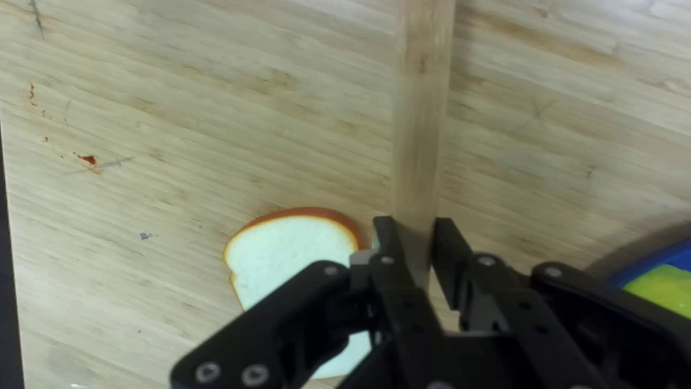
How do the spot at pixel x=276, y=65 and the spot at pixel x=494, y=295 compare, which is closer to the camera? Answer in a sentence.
The spot at pixel x=494, y=295 sits closer.
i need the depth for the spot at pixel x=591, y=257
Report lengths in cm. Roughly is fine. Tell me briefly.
24 cm or so.
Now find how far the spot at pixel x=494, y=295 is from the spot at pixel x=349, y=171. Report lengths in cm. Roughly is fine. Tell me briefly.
Estimated: 16 cm.
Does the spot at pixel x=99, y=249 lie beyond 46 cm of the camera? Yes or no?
No.
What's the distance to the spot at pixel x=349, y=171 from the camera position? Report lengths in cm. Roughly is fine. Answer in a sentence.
It's 25 cm away.
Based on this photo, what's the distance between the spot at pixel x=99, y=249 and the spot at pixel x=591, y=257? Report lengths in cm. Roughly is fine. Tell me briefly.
About 36 cm, straight-line.
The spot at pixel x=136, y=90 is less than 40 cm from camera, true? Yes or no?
Yes.
